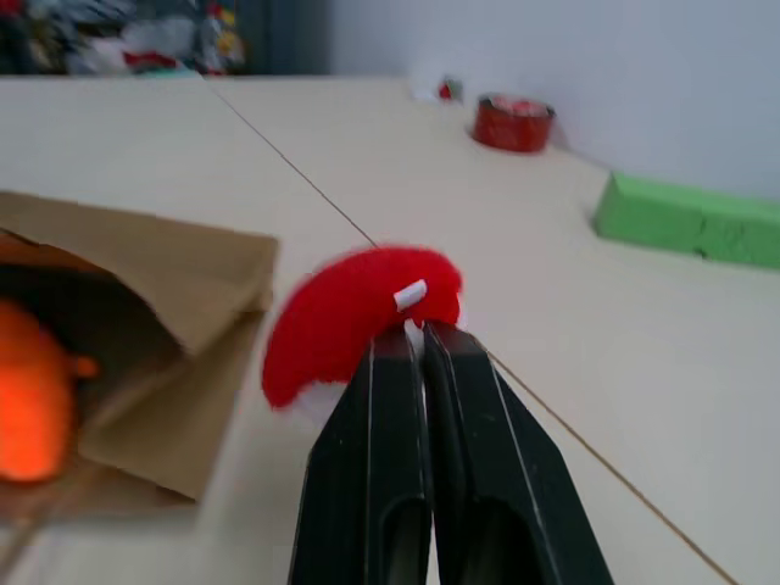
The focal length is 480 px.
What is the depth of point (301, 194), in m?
0.453
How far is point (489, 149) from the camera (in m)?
0.670
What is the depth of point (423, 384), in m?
0.078
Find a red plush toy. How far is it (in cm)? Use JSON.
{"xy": [374, 289], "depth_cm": 9.9}
